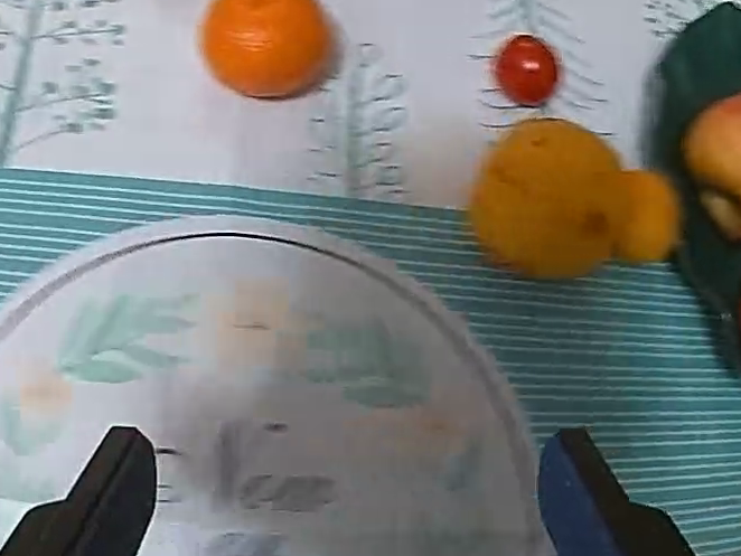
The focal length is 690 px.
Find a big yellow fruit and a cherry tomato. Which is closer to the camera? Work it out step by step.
Big yellow fruit: at (544, 210), depth: about 20.3 cm
Cherry tomato: at (525, 69), depth: about 25.0 cm
Comparison: 20.3 < 25.0
Answer: big yellow fruit
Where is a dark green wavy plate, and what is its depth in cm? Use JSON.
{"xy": [737, 49], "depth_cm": 28.9}
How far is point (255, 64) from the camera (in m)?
0.22
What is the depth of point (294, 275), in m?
0.23
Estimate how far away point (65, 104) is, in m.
0.23
